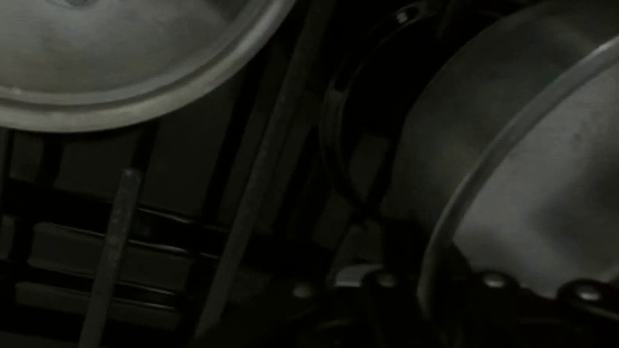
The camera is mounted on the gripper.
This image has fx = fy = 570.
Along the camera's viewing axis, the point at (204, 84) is 20.7 centimeters out.
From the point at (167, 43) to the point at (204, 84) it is 1.9 centimeters.
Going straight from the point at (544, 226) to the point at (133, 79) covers 17.2 centimeters.
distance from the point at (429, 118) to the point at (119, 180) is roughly 14.0 centimeters
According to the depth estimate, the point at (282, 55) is 22.1 centimeters from the camera.
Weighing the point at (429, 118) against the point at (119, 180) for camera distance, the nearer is the point at (429, 118).
